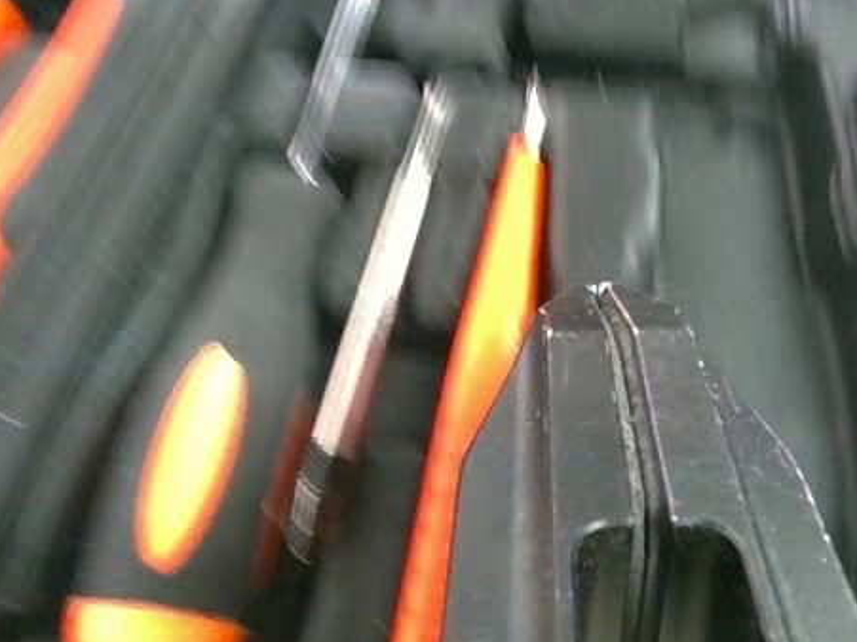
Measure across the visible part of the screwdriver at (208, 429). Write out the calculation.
Real size ~ 2.5 cm
Edge pixels: (130, 404), (297, 459)
Apparent size = sqrt((297 - 130)**2 + (459 - 404)**2) = 176 px
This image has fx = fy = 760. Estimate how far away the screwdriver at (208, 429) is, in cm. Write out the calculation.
Distance from the camera = focal length * real size / apparent size = 760 * 2.5 / 176 = 10.8 cm
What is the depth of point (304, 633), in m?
0.104
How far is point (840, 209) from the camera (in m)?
0.136
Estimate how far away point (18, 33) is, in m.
0.162
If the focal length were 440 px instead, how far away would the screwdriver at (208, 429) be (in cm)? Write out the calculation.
Distance from the camera = focal length * real size / apparent size = 440 * 2.5 / 176 = 6.2 cm
